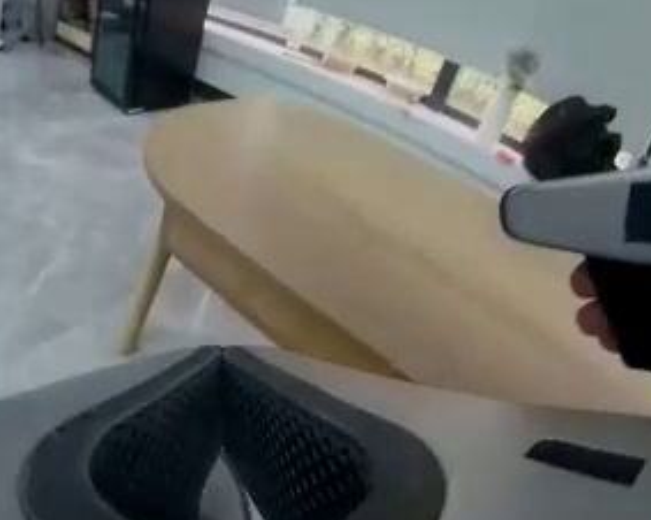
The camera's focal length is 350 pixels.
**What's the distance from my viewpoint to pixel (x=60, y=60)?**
1461 mm

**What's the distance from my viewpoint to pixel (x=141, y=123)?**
1267 mm

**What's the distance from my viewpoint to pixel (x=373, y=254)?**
373 mm

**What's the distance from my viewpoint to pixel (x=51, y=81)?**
1234 mm

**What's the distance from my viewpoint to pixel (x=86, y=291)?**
662 mm

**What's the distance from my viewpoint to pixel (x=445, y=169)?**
1399 mm

